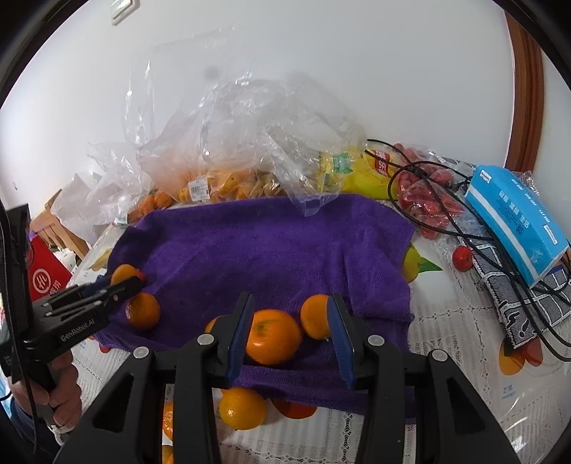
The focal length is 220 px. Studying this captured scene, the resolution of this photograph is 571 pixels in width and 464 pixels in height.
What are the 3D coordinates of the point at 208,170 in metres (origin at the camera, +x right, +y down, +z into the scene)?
(-0.134, -0.118, 0.328)

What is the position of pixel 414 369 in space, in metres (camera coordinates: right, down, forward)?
(0.047, 0.048, 0.063)

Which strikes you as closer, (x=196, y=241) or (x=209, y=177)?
(x=196, y=241)

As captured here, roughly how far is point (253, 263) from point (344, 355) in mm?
180

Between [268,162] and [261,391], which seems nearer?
[261,391]

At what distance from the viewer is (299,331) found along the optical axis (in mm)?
151

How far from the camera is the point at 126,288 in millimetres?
162

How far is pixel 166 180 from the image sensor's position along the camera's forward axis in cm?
32.6

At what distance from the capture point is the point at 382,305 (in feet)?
0.459

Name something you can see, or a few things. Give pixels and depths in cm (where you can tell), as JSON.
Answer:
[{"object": "plain white wall", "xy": [321, 54]}, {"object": "blue tissue pack", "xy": [514, 221]}, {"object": "loose red fruit", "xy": [461, 255], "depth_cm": 18.1}, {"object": "tangerine", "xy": [272, 336], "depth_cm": 13.9}, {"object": "tablecloth", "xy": [446, 321], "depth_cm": 15.2}]

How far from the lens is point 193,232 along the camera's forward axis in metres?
0.306

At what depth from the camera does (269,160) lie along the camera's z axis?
1.016ft

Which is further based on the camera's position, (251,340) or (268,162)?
(268,162)

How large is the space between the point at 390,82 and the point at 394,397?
1.371ft

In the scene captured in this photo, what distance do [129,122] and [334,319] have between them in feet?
0.846

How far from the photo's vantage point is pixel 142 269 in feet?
0.873

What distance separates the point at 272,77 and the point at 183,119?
20.7 centimetres

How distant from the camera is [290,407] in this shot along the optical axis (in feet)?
0.431
